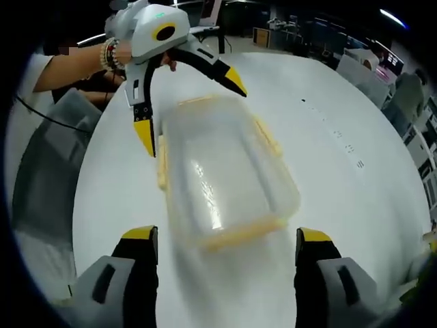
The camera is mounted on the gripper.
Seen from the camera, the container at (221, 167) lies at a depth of 21.1 cm.
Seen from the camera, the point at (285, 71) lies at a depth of 42.2 cm.
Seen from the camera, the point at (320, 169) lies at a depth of 20.2 cm.
